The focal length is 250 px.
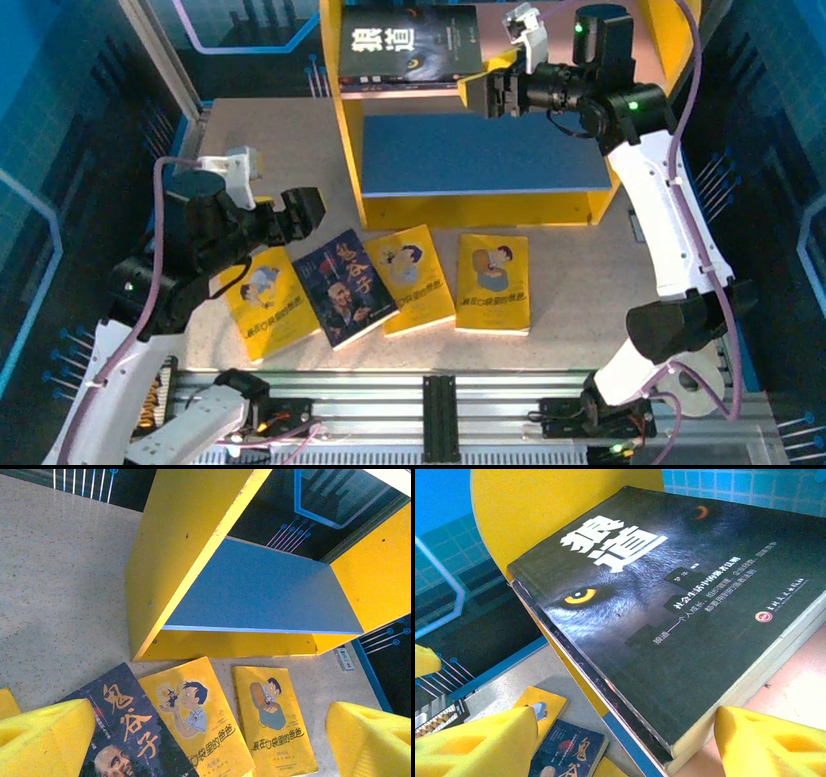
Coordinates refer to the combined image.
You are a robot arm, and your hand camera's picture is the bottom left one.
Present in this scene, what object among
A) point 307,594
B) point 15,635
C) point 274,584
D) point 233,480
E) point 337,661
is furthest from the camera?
point 337,661

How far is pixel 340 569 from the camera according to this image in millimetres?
630

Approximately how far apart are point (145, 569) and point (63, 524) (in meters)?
0.267

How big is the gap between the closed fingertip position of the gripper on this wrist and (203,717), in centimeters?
36.1

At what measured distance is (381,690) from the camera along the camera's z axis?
0.753 m

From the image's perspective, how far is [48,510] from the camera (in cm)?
50.6

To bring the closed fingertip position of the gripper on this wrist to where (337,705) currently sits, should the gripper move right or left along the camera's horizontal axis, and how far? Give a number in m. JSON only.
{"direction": "right", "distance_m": 0.045}

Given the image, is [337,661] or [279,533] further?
[279,533]

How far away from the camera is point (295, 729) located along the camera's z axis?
503mm

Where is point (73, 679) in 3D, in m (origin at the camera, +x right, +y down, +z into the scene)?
(-0.205, 0.087, 0.383)

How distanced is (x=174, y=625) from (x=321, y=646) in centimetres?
48.6

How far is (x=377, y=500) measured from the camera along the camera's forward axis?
738mm

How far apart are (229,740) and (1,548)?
51.5cm

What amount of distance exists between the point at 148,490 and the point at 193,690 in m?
0.468

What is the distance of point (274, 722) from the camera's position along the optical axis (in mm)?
495

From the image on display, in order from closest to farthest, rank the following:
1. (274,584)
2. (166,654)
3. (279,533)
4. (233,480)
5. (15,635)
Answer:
(233,480) < (15,635) < (166,654) < (274,584) < (279,533)

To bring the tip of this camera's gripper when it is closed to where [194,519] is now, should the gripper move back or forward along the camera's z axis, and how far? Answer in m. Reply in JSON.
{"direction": "forward", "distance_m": 0.144}

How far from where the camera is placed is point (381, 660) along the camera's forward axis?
0.772 m

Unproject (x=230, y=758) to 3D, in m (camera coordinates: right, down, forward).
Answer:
(0.041, 0.226, 0.415)

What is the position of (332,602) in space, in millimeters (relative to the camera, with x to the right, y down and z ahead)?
(292, -45, 569)

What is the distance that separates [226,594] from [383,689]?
2.184 ft

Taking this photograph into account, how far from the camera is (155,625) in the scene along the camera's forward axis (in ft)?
1.080

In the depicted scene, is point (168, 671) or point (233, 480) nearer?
point (233, 480)

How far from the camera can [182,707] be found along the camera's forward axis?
425 mm

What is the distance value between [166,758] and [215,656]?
21.3cm

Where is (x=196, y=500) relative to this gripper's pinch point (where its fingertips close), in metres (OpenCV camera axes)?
(-0.010, -0.149, 0.142)

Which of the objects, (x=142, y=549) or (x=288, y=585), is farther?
(x=288, y=585)
